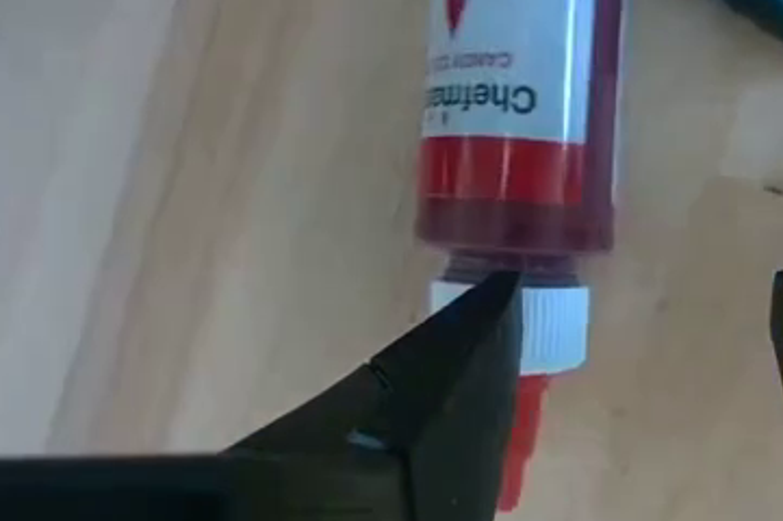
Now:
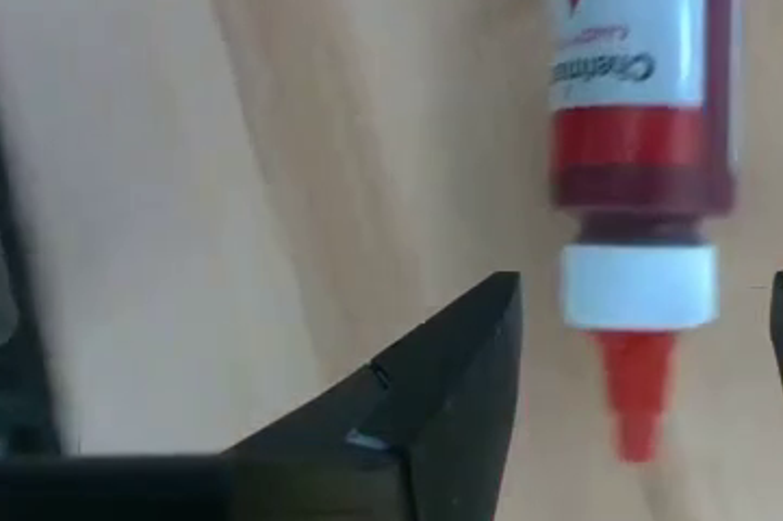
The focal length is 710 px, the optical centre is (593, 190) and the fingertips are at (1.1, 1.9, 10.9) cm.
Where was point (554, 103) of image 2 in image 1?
[428, 129]
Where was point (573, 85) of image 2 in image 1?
[450, 112]
